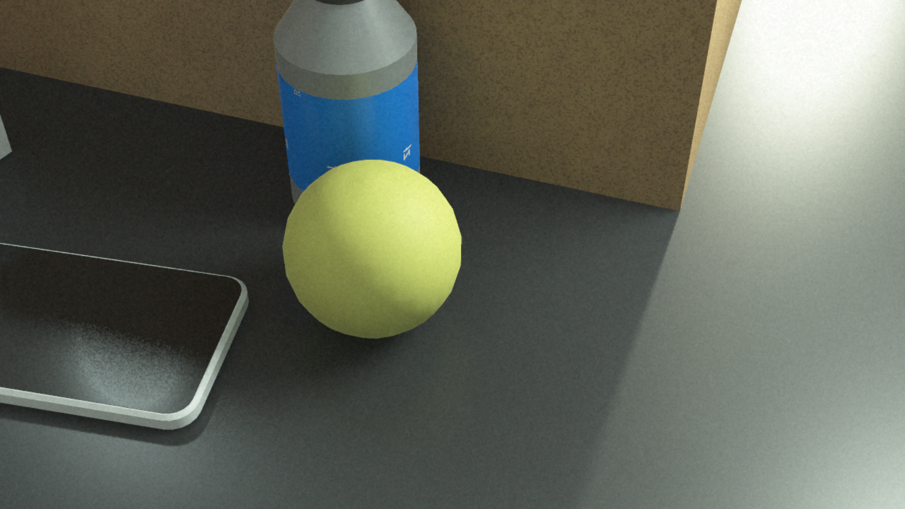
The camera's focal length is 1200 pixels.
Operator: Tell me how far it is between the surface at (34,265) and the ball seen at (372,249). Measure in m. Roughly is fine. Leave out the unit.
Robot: 0.15
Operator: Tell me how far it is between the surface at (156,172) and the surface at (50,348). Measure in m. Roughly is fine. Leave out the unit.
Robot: 0.11
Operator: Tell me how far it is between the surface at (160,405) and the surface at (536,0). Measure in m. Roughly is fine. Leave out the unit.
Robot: 0.21
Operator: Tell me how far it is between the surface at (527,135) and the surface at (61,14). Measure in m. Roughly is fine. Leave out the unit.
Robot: 0.23
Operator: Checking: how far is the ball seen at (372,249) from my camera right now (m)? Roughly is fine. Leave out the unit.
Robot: 0.42
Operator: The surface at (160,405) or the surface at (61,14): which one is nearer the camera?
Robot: surface at (160,405)
